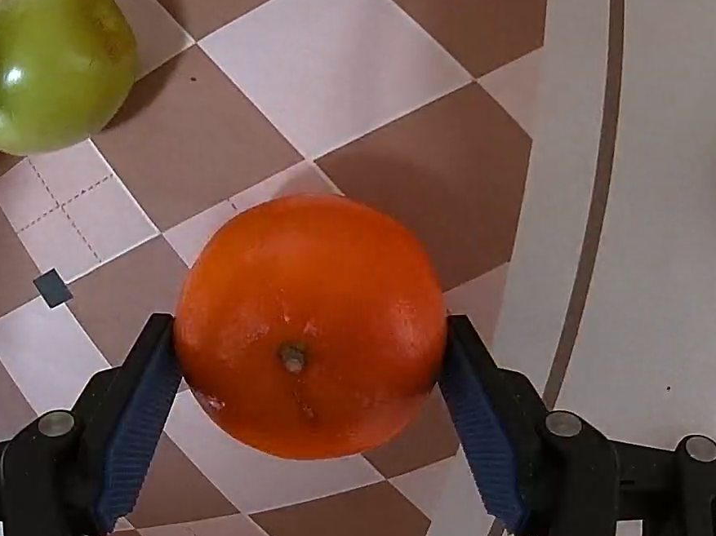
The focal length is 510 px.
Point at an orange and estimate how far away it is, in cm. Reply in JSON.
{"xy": [312, 326], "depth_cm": 8.8}
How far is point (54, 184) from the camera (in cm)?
16.1
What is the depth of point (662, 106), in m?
0.117
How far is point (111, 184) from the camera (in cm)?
15.6
